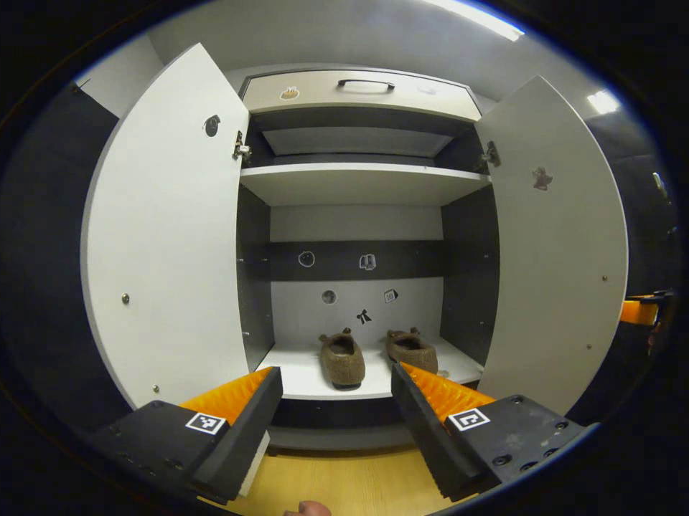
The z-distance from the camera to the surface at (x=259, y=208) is 52 centimetres.
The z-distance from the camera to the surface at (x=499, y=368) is 31 centimetres.
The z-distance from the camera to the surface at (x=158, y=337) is 15 centimetres.
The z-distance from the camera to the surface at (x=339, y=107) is 36 centimetres.
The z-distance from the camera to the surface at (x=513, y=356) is 28 centimetres.
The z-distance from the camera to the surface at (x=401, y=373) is 13 centimetres.
